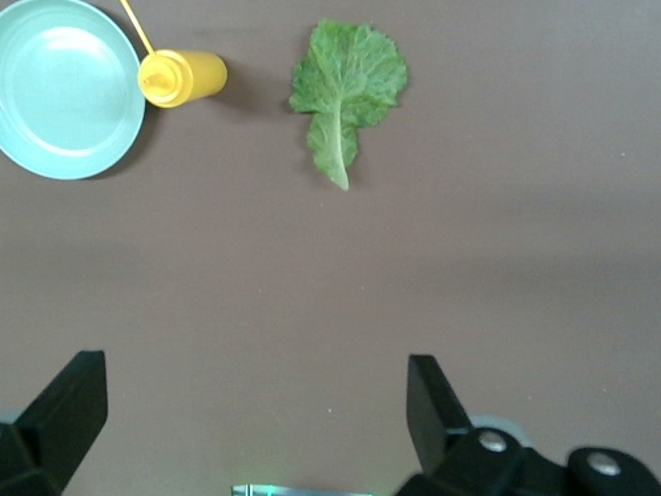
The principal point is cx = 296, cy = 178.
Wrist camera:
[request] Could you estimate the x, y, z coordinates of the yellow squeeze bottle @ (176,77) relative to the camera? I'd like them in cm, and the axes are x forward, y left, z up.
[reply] [41.8, 9.7, 8.2]
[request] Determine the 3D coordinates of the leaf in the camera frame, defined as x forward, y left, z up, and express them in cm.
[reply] [53.6, -5.7, 10.5]
